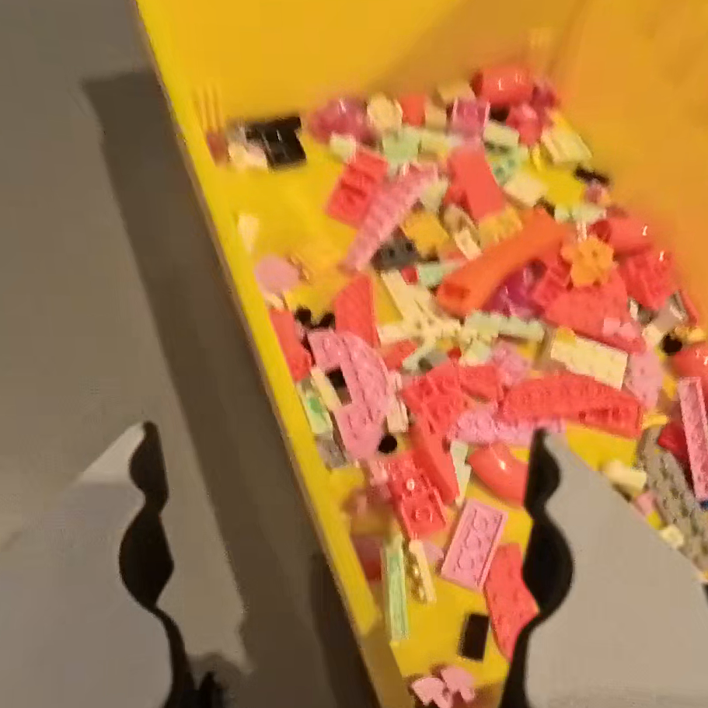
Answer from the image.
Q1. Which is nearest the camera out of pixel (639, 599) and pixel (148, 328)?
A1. Pixel (639, 599).

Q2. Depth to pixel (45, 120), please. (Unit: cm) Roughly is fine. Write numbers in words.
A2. Thirty centimetres.

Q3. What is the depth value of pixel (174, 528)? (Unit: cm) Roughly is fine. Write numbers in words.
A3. Twenty-one centimetres.

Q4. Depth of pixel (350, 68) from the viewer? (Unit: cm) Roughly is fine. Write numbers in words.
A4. Thirty centimetres.

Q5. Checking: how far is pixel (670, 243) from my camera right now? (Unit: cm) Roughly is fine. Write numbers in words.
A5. Twenty-nine centimetres.

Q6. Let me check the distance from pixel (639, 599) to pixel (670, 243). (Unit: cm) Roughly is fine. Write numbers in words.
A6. Twenty-four centimetres.

